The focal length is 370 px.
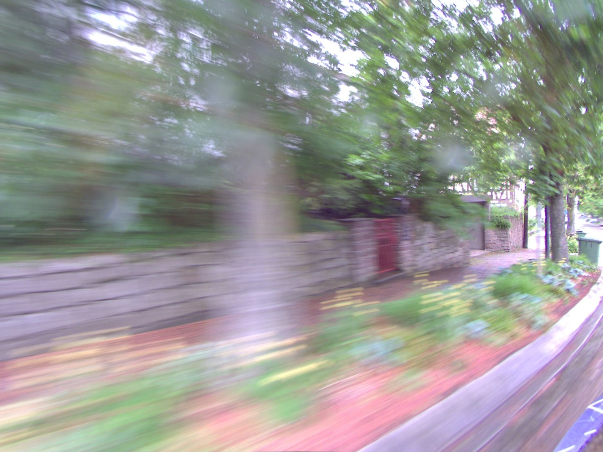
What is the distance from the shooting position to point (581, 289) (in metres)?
7.49

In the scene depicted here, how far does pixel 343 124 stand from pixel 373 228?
834 cm

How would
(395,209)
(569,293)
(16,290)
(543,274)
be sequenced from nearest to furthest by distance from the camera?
1. (16,290)
2. (569,293)
3. (543,274)
4. (395,209)

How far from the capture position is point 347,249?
27.2 ft

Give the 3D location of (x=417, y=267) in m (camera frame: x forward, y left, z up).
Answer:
(10.34, -3.20, -1.10)

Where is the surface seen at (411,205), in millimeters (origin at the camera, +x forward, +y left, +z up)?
(11031, -3256, 592)

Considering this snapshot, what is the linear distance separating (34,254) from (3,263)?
31 cm

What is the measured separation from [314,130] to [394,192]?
9.54 metres

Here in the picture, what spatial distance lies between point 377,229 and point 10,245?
8645mm

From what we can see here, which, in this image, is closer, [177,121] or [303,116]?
[177,121]

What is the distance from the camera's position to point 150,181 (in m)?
4.89

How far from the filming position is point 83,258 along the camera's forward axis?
4.50 m

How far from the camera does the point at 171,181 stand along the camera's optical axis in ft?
6.01

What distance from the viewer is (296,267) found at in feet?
23.2

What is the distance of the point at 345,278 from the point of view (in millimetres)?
8102

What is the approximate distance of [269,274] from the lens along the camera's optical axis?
663cm

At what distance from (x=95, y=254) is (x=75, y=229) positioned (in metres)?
0.70

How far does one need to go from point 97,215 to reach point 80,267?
3.97 feet

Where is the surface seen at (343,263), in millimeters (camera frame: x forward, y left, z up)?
(8161, -920, -787)

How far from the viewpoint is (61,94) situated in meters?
1.90

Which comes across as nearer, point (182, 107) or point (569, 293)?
point (182, 107)

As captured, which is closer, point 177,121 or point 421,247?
point 177,121

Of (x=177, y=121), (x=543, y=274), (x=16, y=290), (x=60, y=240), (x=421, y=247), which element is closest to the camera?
(x=177, y=121)
